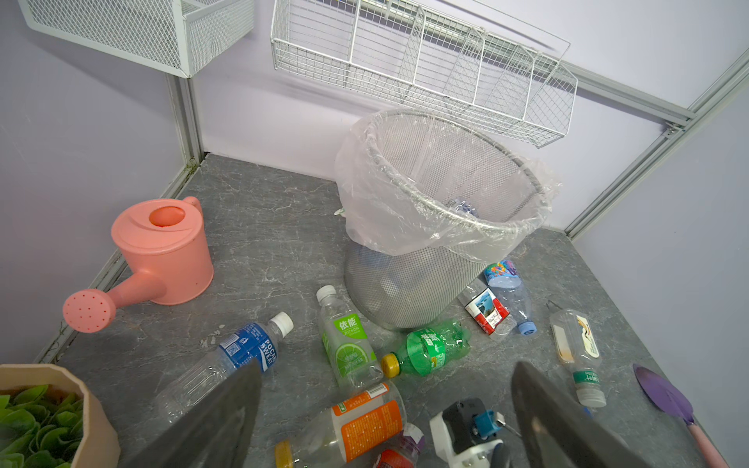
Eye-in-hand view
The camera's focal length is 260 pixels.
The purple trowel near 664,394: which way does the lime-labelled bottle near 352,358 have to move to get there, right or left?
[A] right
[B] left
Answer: A
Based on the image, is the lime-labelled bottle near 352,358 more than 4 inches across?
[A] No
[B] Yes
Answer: A
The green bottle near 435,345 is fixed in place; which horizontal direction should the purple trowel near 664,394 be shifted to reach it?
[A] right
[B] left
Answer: B
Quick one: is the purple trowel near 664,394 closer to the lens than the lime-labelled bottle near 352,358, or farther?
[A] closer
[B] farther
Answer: B
